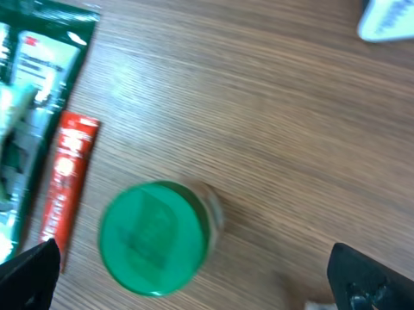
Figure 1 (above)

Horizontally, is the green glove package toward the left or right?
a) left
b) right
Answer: a
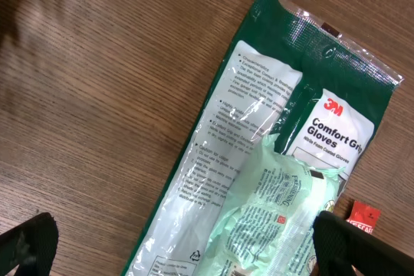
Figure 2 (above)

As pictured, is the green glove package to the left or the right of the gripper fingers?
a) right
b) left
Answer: a
